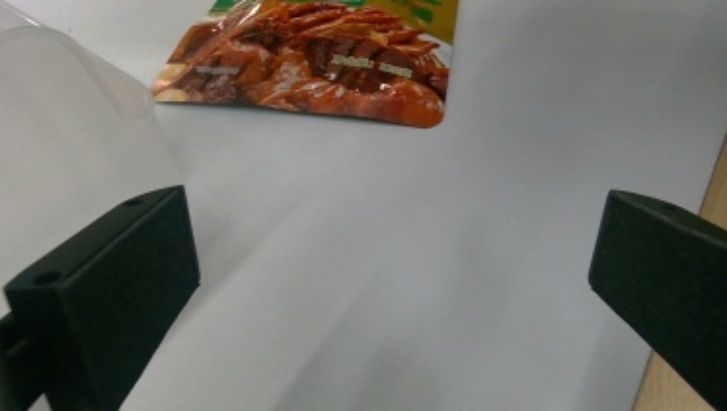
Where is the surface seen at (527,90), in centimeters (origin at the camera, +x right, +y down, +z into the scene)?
(8.8, -6.2, 22.9)

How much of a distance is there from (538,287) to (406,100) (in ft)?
0.37

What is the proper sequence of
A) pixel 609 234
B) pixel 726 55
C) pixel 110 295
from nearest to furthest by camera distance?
1. pixel 110 295
2. pixel 609 234
3. pixel 726 55

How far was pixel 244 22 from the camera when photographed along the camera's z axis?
261 millimetres

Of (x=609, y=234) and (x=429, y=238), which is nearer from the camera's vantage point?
(x=609, y=234)

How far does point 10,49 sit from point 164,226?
6.4 cm

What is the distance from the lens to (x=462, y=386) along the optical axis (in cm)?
13.3

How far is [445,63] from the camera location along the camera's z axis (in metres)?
0.24

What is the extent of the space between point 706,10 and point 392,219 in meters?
0.26

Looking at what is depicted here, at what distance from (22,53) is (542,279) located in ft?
0.56

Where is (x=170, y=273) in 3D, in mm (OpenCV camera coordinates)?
(-37, 13, 82)

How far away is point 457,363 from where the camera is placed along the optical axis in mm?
138

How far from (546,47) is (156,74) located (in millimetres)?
232

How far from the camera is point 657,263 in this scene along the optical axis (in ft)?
0.26

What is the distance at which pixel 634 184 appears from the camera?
0.603 feet

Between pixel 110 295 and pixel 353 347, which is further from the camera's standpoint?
pixel 353 347

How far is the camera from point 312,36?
24.6 centimetres

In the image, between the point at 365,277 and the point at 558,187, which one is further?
the point at 558,187

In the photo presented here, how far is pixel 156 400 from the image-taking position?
0.441 ft

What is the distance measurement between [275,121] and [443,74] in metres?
0.09

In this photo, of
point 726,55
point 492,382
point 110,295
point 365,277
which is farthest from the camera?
point 726,55

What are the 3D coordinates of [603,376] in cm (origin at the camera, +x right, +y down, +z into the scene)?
(7.7, 5.5, 13.3)

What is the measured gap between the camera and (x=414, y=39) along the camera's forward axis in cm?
24.8
